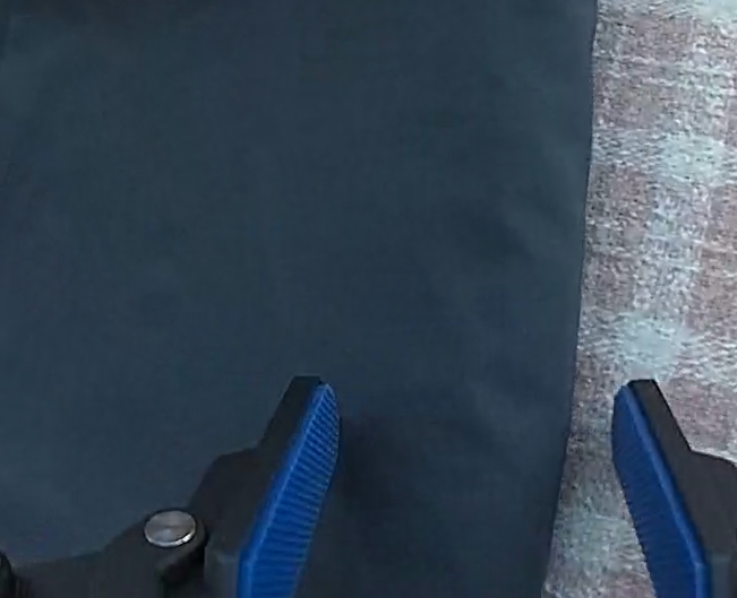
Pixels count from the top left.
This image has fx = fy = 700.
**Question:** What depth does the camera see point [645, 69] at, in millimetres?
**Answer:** 138 millimetres

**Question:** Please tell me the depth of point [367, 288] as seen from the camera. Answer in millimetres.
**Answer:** 144 millimetres

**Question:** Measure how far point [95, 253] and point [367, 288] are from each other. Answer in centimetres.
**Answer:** 8.4 centimetres

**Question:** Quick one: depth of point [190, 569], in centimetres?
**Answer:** 7.9 centimetres

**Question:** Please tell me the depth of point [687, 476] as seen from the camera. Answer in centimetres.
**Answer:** 8.5 centimetres

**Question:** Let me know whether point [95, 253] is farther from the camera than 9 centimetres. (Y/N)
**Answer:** Y

